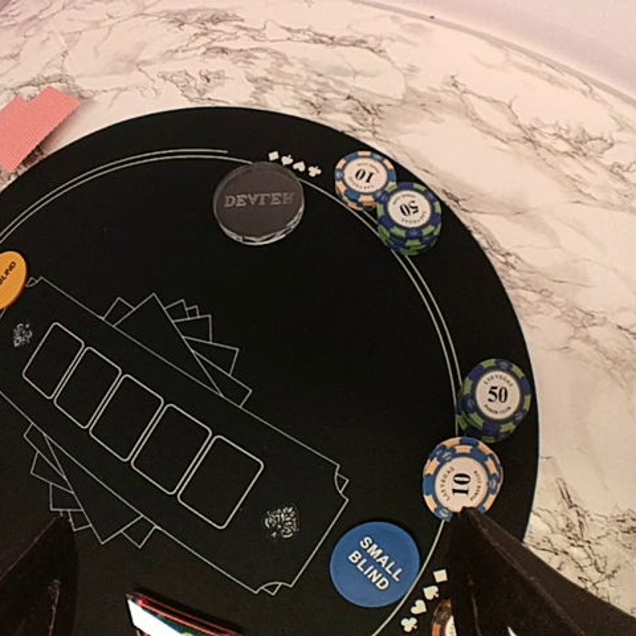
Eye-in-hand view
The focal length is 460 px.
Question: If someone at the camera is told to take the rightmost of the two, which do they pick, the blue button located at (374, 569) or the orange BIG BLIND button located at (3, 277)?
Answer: the blue button

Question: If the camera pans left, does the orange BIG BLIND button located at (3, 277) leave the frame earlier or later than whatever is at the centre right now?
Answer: later

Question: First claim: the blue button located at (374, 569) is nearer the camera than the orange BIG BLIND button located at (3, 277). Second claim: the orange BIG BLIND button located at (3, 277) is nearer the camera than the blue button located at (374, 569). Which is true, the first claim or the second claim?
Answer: the first claim

